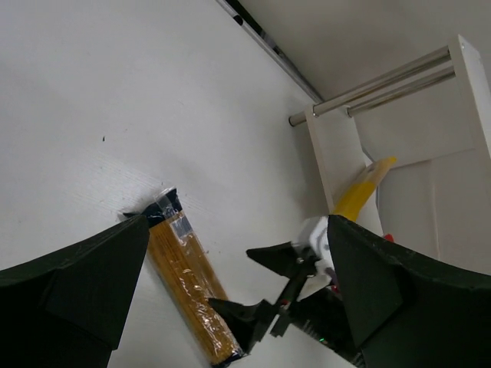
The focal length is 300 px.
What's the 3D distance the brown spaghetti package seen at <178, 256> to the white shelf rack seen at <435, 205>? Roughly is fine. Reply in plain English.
I'd say 81 cm.
